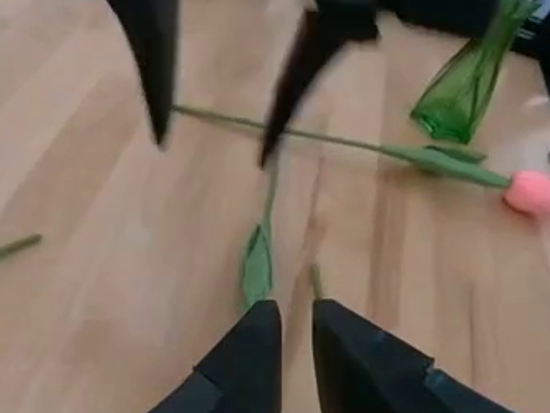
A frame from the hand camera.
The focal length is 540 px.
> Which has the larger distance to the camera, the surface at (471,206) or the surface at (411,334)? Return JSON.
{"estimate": "surface at (471,206)"}
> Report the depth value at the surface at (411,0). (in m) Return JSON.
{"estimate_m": 0.197}
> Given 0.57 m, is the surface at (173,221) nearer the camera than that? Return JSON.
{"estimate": true}
